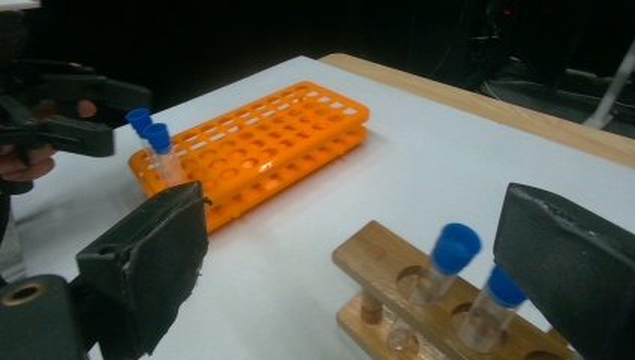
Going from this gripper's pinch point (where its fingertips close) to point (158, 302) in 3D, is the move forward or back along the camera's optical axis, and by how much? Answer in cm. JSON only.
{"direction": "back", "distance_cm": 4.5}

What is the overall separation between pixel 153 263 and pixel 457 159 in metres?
0.356

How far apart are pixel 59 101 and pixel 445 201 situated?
35.9 cm

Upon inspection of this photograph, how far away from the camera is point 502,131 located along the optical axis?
39.8 cm

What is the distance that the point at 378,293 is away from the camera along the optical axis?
0.161m

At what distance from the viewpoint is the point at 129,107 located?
30.8cm

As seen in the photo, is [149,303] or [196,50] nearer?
[149,303]

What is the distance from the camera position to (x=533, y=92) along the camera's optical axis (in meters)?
1.711

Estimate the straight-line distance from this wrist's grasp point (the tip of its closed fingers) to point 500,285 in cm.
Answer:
6.9

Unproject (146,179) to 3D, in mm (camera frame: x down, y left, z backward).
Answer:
(0, 161, -306)

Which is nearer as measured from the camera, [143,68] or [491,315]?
[491,315]

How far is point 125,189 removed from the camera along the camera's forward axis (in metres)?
0.374

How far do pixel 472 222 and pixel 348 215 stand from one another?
4.44 inches

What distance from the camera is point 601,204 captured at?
11.69 inches

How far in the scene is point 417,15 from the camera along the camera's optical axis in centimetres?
140.2

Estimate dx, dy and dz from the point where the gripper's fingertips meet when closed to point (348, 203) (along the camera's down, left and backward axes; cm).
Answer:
(1.7, -2.3, -21.5)

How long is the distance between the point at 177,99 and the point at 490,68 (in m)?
1.623

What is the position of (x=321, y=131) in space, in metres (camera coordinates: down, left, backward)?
(-0.051, -0.005, -0.345)

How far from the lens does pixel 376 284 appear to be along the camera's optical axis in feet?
0.533

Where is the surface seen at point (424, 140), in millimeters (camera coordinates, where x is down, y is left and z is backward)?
(-48, -132, -398)

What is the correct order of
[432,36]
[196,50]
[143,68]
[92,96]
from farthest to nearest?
[432,36] → [196,50] → [143,68] → [92,96]

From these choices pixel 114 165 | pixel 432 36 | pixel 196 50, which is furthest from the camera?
pixel 432 36

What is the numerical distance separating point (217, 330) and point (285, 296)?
2.15 inches

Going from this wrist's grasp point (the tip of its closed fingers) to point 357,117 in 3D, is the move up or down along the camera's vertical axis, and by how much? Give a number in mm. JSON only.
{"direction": "up", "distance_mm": 75}

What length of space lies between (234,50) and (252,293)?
1136 millimetres

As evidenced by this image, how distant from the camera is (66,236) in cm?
32.6

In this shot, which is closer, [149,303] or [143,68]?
[149,303]
